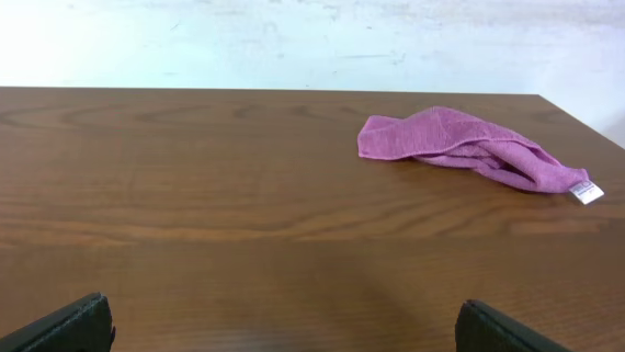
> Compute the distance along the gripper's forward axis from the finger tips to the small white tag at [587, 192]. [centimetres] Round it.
28 cm more.
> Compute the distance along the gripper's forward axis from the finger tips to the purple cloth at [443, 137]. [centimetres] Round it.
34 cm more.
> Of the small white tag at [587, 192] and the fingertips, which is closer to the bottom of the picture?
The fingertips are nearer the bottom of the picture than the small white tag at [587, 192].
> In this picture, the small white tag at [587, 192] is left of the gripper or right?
I'd say right.
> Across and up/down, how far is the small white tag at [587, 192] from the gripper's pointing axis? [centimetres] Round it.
Go 33 cm to the right and 8 cm down.
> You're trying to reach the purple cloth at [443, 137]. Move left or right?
right
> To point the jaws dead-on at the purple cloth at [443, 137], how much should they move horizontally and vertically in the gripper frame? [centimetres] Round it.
To line the gripper up with the purple cloth at [443, 137] in its own frame, it should move 19 cm to the right and 4 cm down.
